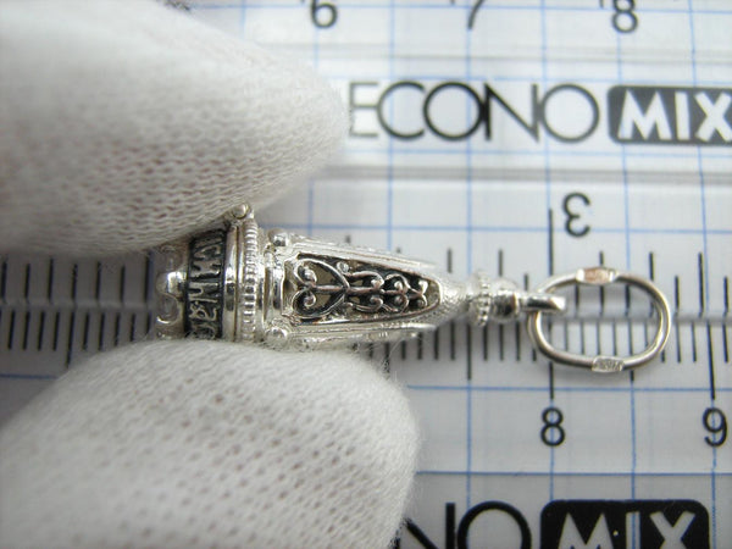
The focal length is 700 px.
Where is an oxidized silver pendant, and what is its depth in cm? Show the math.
Pixel: (350, 294)
Opposite edges: (160, 279), (669, 320)
Size in the image = √((669 − 160)² + (320 − 279)²) = 511 px
Physical size ≈ 3.0 cm
Depth = focal length × physical size ÷ size in the image = 700 × 3.0 ÷ 511 = 4.1 cm
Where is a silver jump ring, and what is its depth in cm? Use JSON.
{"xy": [600, 359], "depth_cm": 4.5}
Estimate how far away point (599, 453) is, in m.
0.05
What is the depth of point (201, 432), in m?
0.04
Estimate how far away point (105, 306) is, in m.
0.05
